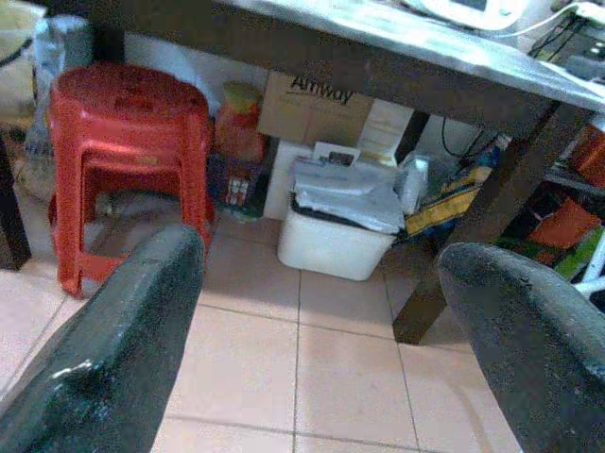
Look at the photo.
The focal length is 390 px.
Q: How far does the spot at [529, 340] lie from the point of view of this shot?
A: 0.070 meters
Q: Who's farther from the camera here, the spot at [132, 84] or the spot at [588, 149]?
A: The spot at [588, 149]
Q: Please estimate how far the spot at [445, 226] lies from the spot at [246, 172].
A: 0.641 meters
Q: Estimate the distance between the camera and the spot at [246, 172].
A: 1.213 meters
